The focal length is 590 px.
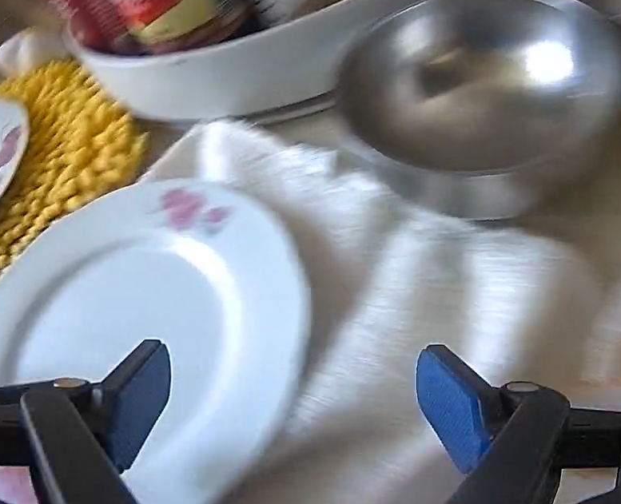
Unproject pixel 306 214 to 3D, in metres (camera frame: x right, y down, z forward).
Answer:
(-0.002, -0.016, 0.252)

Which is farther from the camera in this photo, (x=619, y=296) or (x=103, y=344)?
(x=103, y=344)

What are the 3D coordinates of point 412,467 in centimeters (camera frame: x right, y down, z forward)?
(3.2, 6.8, 17.7)

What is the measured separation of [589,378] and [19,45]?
439 millimetres

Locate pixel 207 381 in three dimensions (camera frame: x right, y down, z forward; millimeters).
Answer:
(-38, 48, 216)

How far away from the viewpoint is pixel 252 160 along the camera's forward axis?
277mm

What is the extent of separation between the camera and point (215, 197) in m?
0.264

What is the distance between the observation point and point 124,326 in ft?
0.803

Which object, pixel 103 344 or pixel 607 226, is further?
pixel 103 344

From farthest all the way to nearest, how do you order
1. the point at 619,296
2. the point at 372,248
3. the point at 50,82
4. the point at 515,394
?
the point at 50,82 → the point at 372,248 → the point at 619,296 → the point at 515,394

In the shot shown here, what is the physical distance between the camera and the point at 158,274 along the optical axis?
0.255 meters

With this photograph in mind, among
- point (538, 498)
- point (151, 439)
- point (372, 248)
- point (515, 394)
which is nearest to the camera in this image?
point (538, 498)

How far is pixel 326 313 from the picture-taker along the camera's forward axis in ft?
0.719

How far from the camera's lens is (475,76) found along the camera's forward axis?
0.236 m

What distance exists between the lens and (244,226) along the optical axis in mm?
248

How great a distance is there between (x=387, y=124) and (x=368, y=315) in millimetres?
78

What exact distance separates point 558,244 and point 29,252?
24.5cm

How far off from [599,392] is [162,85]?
24.6 cm

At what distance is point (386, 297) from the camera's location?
21.5 cm

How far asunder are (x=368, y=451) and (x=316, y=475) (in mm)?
19

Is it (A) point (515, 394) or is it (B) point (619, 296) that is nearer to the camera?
(A) point (515, 394)

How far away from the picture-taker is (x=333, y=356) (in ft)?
0.663

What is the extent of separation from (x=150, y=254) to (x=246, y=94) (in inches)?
3.61
